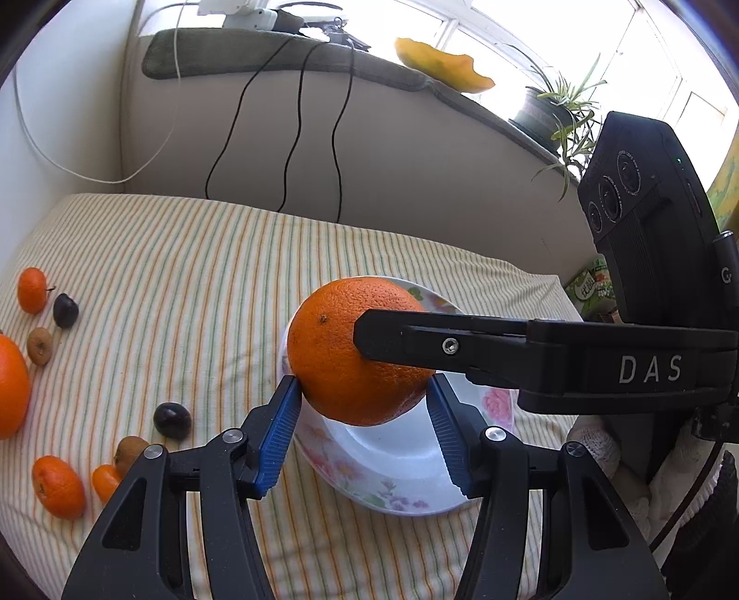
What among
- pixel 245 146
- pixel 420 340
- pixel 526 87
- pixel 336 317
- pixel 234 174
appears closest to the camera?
pixel 420 340

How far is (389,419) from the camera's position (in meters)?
0.12

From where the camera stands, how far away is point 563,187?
18.26 inches

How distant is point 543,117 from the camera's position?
0.39 meters

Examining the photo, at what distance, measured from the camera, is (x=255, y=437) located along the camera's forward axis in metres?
0.08

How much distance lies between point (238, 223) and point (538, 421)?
1.192 feet

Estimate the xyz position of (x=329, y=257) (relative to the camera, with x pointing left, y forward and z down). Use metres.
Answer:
(0.034, 0.274, -0.048)

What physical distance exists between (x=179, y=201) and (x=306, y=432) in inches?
10.53

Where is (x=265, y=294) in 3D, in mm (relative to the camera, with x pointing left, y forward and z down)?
(80, 220, -10)

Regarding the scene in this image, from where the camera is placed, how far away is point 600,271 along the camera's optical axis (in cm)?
65.0

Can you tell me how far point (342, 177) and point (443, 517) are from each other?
0.46 metres

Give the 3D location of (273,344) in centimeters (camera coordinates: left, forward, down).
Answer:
(6.5, 19.7, 2.7)

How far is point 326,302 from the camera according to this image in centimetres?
12.5

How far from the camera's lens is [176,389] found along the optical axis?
14.9 centimetres

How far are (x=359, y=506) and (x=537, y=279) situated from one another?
0.44m

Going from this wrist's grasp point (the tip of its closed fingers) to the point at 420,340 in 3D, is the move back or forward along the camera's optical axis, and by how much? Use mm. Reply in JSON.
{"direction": "back", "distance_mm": 42}

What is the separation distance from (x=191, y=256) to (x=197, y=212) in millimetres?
66

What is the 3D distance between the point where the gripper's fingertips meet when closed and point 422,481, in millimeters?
84

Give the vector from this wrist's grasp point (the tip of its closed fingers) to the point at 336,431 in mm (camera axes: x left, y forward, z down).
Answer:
(16, 30, 41)

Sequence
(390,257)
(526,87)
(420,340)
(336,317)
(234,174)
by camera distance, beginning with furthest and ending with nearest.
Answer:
(526,87)
(234,174)
(390,257)
(336,317)
(420,340)

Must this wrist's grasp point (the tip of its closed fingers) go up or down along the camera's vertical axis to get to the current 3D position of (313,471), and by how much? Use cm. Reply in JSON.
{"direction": "down", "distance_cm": 6.6}

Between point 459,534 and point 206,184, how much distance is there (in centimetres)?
52.8

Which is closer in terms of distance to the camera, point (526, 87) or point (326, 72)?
point (326, 72)

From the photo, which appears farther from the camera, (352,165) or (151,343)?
(352,165)

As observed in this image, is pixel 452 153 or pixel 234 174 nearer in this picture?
pixel 234 174

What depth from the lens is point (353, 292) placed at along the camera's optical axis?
12.7 centimetres

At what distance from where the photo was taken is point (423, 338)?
88 millimetres
